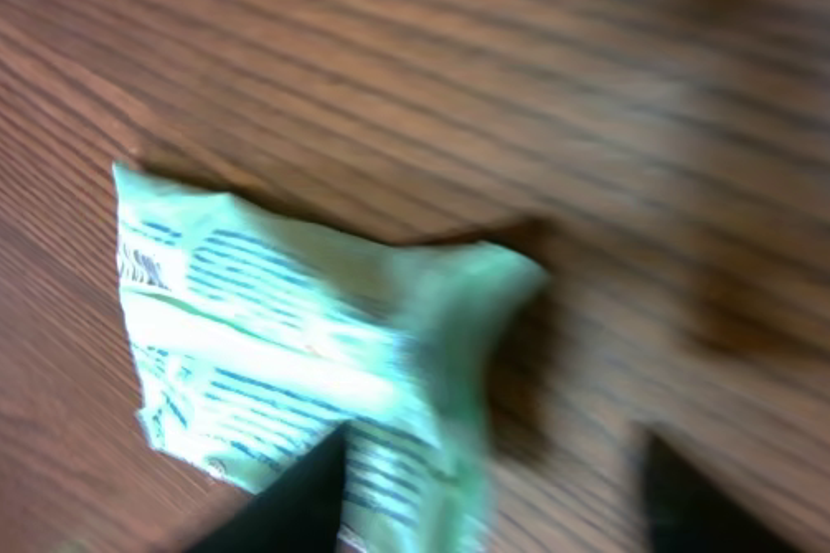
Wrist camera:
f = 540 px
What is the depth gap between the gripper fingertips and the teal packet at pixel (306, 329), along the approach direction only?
3.5 cm from the fingertips.
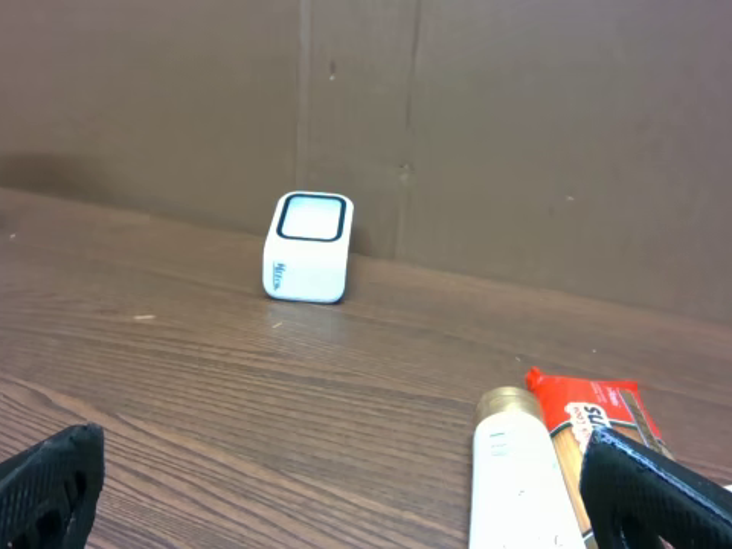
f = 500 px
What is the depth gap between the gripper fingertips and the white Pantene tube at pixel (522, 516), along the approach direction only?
10.8 cm from the fingertips.
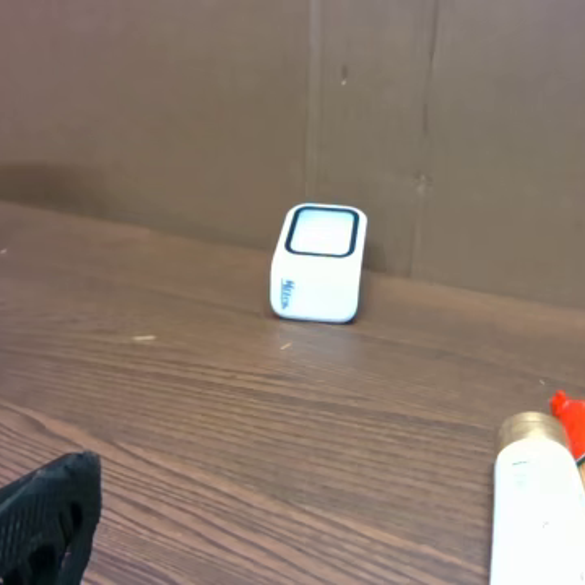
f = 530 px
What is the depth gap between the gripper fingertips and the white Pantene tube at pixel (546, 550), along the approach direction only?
10.7 cm from the fingertips.
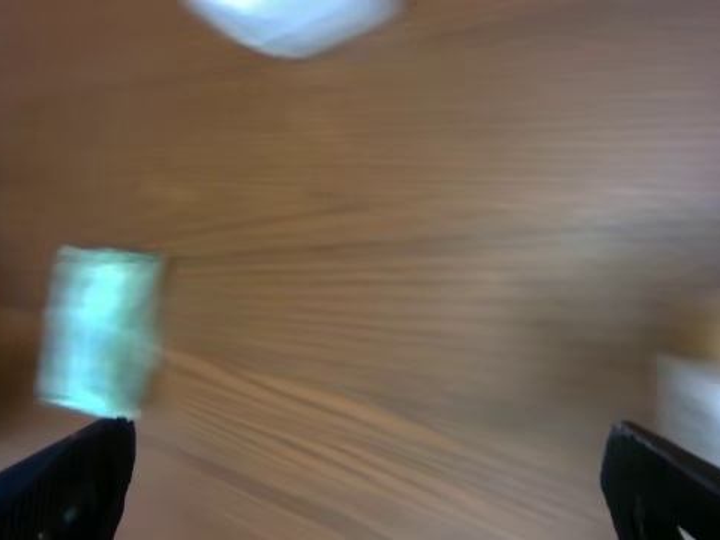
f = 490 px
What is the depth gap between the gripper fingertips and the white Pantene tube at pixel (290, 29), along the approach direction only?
25.2 cm from the fingertips.
